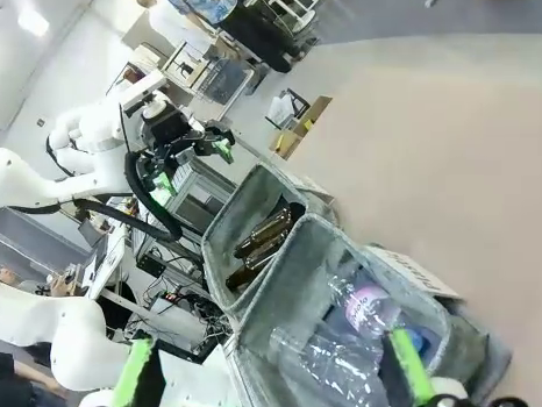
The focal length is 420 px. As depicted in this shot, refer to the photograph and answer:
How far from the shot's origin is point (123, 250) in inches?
89.04

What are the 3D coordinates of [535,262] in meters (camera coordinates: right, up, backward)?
(0.269, -0.057, -0.364)

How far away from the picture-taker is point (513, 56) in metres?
1.753

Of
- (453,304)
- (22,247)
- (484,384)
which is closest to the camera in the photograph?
(484,384)

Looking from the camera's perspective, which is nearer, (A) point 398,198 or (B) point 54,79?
(A) point 398,198

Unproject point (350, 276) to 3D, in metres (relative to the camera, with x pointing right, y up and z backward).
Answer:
(0.108, -0.097, -0.553)

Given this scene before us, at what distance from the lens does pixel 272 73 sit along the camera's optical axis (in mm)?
4616

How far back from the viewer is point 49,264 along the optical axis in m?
4.940

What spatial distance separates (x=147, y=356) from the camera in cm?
12.6

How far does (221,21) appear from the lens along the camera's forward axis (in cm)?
400.2

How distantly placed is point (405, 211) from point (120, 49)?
5393 mm

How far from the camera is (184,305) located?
2457 mm

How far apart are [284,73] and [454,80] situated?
154.24 inches

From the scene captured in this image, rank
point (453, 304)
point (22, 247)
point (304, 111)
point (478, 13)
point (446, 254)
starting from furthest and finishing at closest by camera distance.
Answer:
point (22, 247) → point (304, 111) → point (478, 13) → point (446, 254) → point (453, 304)

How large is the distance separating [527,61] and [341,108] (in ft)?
4.620

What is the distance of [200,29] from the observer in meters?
4.437

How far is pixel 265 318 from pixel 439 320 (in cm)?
29.7

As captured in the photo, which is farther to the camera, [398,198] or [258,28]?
[258,28]

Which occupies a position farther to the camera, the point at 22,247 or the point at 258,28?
the point at 22,247

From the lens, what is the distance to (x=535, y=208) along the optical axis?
0.394 metres

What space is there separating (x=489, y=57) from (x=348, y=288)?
6.307ft

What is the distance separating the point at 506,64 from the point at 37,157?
5519 mm

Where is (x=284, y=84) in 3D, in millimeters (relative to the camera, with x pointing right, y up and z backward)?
(139, 1221, -4179)
